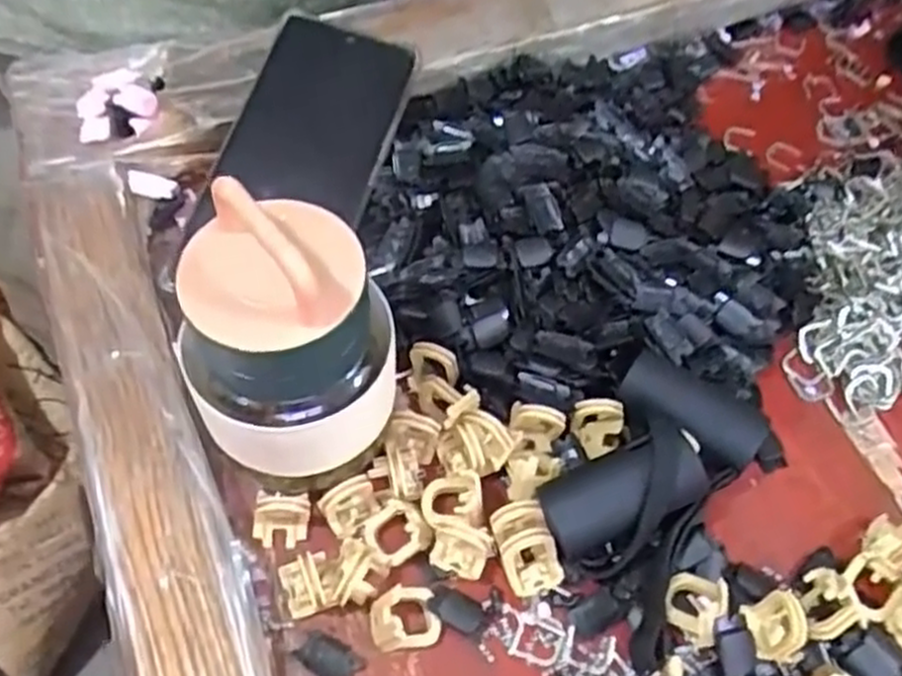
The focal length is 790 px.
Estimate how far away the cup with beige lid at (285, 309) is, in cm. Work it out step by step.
Edge pixels: (283, 199), (283, 478)
Physical size ≈ 9.8 cm
Apparent size = 478 - 199 = 279 px
Depth = focal length × physical size / apparent size = 790 × 9.8 / 279 = 27.7 cm
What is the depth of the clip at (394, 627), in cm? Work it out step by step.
Edge pixels: (369, 621), (441, 621)
Physical size ≈ 2.7 cm
Apparent size = 441 - 369 = 72 px
Depth = focal length × physical size / apparent size = 790 × 2.7 / 72 = 29.6 cm
